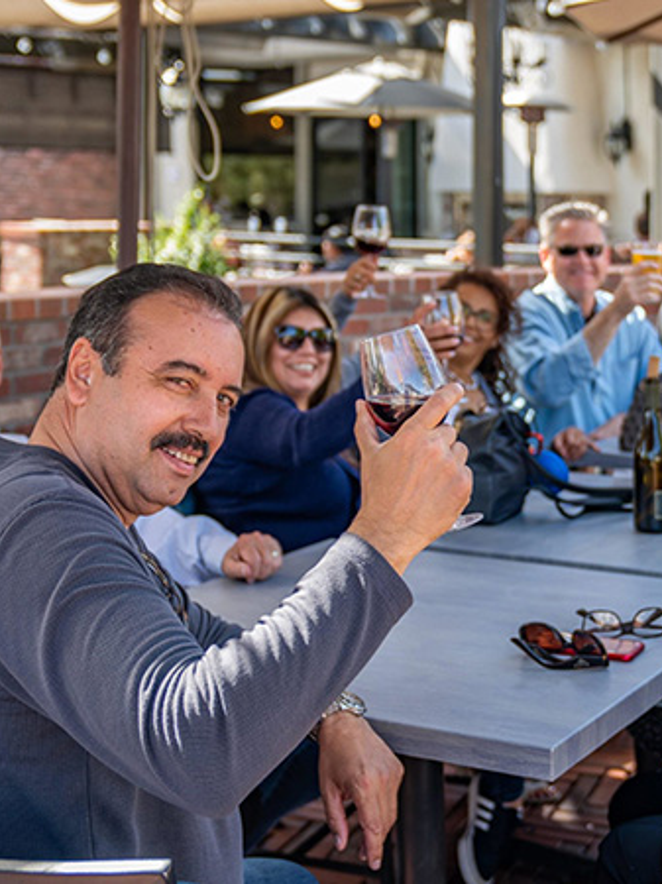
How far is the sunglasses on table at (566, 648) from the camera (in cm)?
229.7
